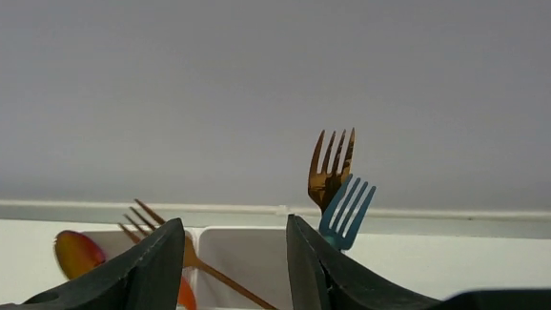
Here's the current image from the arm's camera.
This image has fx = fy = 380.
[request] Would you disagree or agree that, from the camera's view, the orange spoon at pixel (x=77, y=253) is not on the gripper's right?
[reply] agree
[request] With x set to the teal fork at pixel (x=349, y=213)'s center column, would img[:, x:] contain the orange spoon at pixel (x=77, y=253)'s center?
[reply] no
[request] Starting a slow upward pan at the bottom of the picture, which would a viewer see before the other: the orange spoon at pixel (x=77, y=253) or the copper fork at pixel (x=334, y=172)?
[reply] the orange spoon
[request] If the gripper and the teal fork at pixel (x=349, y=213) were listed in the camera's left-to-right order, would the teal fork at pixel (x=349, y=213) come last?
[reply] yes
